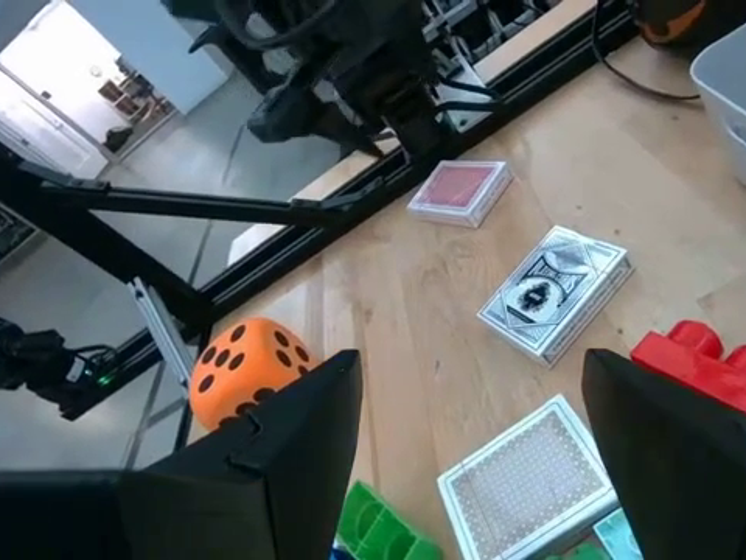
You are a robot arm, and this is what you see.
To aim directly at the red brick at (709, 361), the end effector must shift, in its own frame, down.
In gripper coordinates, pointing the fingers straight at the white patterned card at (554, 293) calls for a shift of 7.5 centimeters to the right and 6.8 centimeters down.
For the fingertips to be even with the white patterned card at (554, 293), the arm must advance 21.2 centimeters.
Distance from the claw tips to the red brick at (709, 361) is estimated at 18.0 centimeters.
